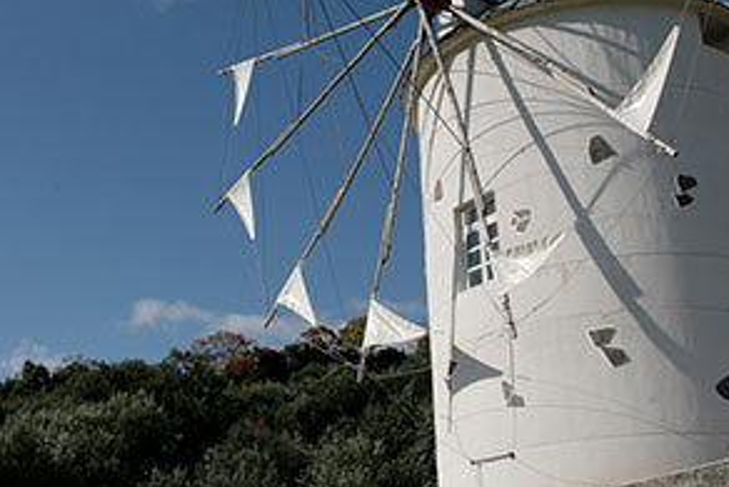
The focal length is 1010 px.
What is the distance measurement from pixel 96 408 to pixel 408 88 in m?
27.8

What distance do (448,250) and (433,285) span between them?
854 millimetres

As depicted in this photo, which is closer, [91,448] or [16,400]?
[91,448]

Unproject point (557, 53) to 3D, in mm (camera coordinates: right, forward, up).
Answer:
(3254, 17737, 3242)

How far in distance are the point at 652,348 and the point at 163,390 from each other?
1647 inches

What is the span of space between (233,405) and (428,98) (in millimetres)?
36813

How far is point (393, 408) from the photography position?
1793 inches

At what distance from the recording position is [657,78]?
15.2m

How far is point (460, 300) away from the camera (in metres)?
18.2

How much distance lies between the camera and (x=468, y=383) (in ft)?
58.6

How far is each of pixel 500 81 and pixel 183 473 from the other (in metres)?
21.5

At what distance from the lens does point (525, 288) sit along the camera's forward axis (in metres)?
17.0

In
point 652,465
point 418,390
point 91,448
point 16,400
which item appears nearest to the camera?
point 652,465

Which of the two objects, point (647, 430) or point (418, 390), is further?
point (418, 390)

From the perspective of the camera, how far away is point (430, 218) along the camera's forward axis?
19.5m

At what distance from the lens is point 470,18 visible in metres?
18.4

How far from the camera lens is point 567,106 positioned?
56.9 feet

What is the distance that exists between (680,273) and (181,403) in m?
38.4

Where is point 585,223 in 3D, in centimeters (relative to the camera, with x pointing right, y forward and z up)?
(348, 1672, 32)

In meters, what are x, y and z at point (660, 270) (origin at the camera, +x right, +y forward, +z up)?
(4.51, 16.28, -0.42)

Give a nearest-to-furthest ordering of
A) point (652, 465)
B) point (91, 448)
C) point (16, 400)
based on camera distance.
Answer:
point (652, 465) < point (91, 448) < point (16, 400)

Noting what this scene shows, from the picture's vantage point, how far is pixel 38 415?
141 feet

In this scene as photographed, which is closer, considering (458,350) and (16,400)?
(458,350)
